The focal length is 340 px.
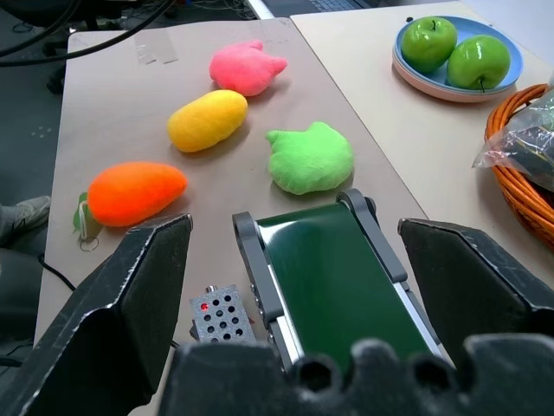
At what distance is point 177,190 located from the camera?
344mm

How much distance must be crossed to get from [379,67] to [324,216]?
0.38m

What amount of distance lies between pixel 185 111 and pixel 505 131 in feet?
1.10

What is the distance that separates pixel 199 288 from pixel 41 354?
25.8 cm

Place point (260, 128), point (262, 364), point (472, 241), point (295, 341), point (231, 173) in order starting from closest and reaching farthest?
point (262, 364) < point (472, 241) < point (295, 341) < point (231, 173) < point (260, 128)

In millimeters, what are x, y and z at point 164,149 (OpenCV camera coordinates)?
(-128, -69, 410)

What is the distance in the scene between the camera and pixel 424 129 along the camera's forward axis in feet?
1.52

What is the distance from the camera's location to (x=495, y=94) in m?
0.48

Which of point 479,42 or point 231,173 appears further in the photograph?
point 479,42

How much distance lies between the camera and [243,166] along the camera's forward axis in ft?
1.31

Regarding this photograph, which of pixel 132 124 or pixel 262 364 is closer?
pixel 262 364

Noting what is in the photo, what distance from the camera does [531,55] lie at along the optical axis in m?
0.55

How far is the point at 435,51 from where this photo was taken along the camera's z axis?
47.7 centimetres

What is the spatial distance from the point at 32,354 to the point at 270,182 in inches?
13.33

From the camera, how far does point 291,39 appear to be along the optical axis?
23.28 inches

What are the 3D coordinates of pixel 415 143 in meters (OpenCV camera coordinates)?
(0.188, -0.083, 0.444)

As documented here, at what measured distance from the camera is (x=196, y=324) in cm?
26.0

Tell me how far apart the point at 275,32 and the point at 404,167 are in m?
0.36

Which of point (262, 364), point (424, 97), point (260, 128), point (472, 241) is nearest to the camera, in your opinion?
point (262, 364)

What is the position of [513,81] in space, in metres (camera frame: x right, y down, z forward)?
(0.350, -0.180, 0.489)

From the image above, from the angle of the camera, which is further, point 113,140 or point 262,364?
point 113,140

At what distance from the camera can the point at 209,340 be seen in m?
0.25
